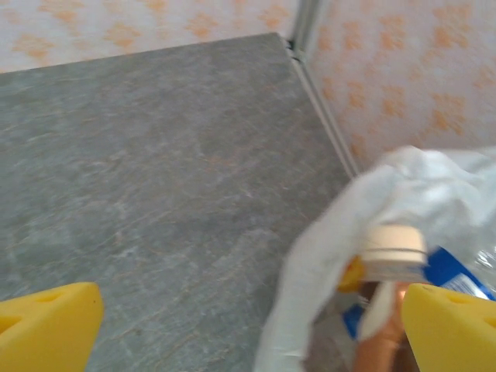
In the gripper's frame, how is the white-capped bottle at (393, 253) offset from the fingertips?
7.4cm to the right, 2.9cm down and 5.7cm forward
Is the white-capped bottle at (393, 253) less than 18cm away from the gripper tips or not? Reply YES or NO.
YES
